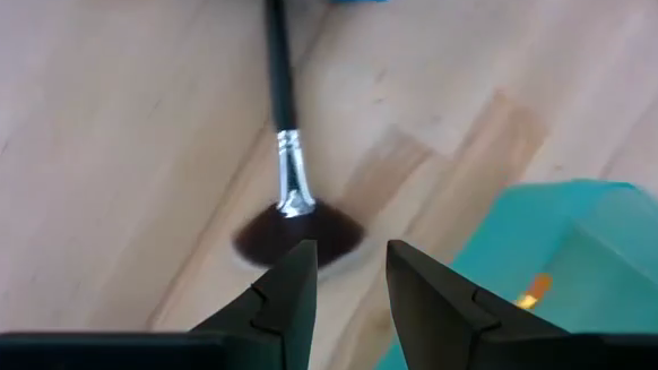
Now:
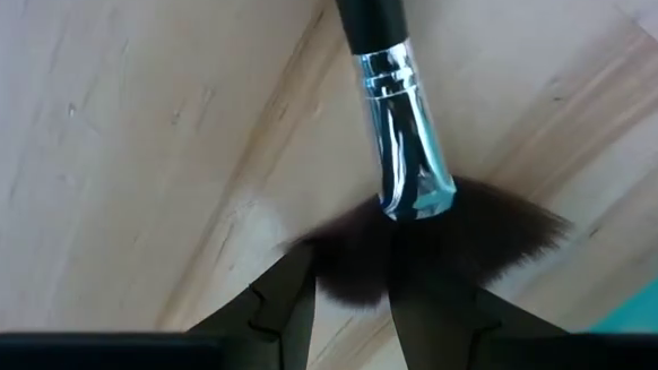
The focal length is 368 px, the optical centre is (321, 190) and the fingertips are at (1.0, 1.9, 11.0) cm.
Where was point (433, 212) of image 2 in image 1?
[300, 212]
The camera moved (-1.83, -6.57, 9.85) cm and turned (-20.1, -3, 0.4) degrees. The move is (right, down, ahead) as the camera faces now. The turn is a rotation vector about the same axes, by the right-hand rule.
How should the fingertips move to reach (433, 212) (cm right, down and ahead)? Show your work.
Same point in image 1: (300, 212)
Lens distortion: small
With the camera's turn undone = (300, 212) rotated by (20.1, 3, -0.4) degrees = (319, 80)
Disparity in y = 80 - 212 = -132 px
Pixels from centre = 80 - 190 = -110 px
Depth = (focal length * move down - pixels from centre * move ahead) / disparity = (368 * (-6.57) - (-110) * 9.85) / (-132) = (-2417.76 - (-1083.5)) / (-132) = -1334.26 / (-132) = 10.1 cm
Right of the camera = (x - centre x) * depth / focal length = (433 - 321) * 10.1 / 368 = 3.1 cm
Down from the camera = (y - centre y) * depth / focal length = (212 - 190) * 10.1 / 368 = 0.6 cm
From the fingertips = (right, down, depth) - fingertips = (3.1, 0.6, 10.1) - (1.0, 1.9, 11.0) = (2.1, -1.3, -0.9) cm
Between the fingers? maybe
